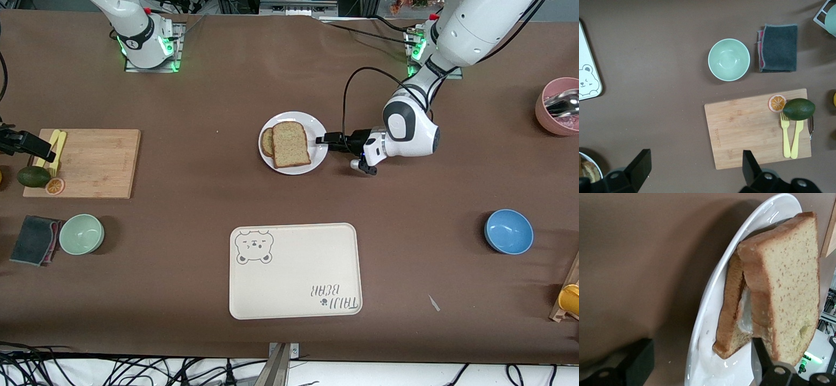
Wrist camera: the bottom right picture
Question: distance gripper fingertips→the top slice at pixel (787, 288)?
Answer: Around 8.5 centimetres

